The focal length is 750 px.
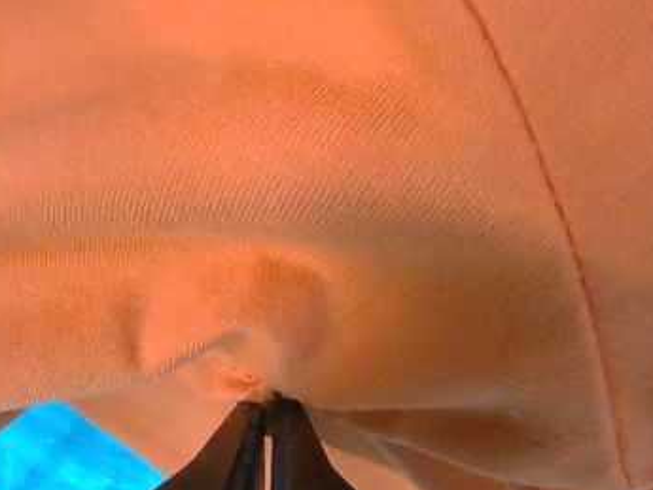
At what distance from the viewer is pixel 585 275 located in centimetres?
7.6

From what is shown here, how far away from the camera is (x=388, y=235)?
0.082 metres

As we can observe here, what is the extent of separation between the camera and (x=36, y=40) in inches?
4.10

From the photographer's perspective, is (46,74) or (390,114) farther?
(46,74)

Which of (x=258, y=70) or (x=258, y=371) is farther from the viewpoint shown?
(x=258, y=371)

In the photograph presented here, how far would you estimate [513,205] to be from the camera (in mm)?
74

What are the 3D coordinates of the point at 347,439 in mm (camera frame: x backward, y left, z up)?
(-135, -4, -36)

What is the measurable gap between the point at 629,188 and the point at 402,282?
0.029m

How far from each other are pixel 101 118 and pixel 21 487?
21.1 cm

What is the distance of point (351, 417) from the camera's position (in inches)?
4.77

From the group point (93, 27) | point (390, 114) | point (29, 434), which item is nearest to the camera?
point (390, 114)

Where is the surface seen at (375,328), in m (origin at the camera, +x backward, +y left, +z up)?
(-0.096, -0.006, -0.011)

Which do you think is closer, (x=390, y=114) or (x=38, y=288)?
(x=390, y=114)

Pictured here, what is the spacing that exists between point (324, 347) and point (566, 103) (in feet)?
0.161

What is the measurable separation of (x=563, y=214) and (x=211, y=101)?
3.8 centimetres

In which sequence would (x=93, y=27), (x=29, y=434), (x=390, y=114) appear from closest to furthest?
1. (x=390, y=114)
2. (x=93, y=27)
3. (x=29, y=434)

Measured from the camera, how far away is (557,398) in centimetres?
8.7

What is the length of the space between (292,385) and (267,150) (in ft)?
0.155

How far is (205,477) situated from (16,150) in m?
0.049

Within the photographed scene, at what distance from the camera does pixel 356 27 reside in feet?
0.241

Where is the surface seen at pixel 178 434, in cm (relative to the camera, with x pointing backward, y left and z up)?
(-16.6, 3.4, -4.3)

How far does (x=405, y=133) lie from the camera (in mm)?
74

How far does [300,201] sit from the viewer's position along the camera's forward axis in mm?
81
